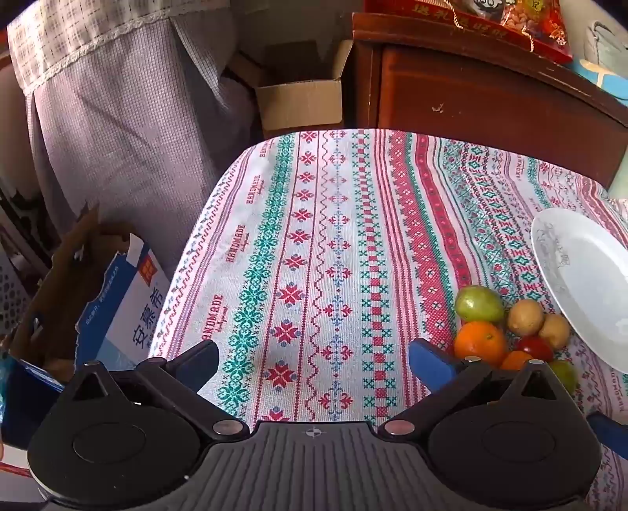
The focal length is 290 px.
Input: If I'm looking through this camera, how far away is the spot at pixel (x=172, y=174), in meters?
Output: About 0.361 meters from the camera.
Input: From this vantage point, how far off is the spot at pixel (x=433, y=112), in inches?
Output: Roughly 10.5 inches from the viewpoint.
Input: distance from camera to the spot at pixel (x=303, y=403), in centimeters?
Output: The spot at pixel (x=303, y=403) sits about 14.9 centimeters away.
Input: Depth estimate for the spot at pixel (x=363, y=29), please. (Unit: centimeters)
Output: 19.9 centimeters, roughly.
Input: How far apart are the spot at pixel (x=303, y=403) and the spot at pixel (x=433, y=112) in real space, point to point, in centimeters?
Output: It's about 30.4 centimeters.
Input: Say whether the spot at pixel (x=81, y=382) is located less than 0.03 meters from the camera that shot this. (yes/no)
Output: no
